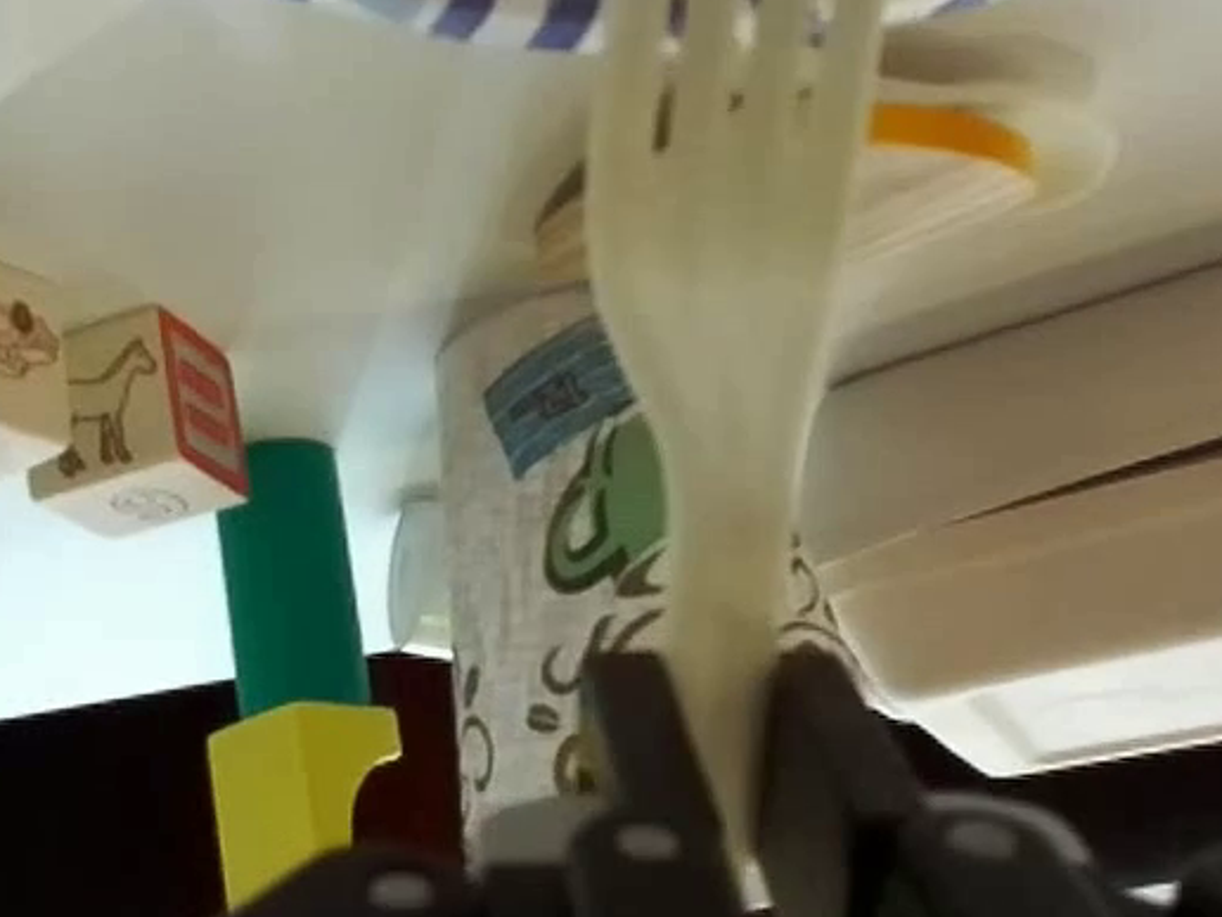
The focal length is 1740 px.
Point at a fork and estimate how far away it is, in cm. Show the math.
Position in the image: (718, 200)
Edge pixels: (594, 282), (830, 317)
Size in the image = sqrt((830 - 594)**2 + (317 - 282)**2) = 239 px
Real size ~ 2.3 cm
Distance from the camera = focal length * real size / size in the image = 1740 * 2.3 / 239 = 16.7 cm
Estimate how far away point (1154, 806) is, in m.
1.087
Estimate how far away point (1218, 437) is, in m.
0.338
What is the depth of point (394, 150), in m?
0.272
